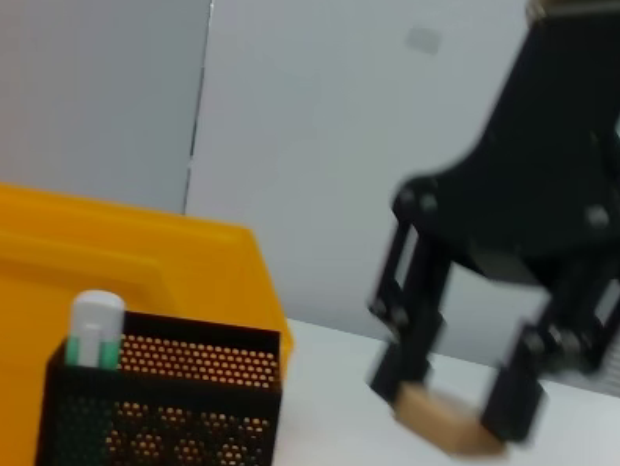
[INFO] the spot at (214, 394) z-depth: 28.3 cm
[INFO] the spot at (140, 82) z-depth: 79.4 cm
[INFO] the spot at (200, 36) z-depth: 87.4 cm
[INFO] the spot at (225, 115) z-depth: 89.1 cm
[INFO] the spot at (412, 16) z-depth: 84.5 cm
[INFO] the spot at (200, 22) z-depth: 87.0 cm
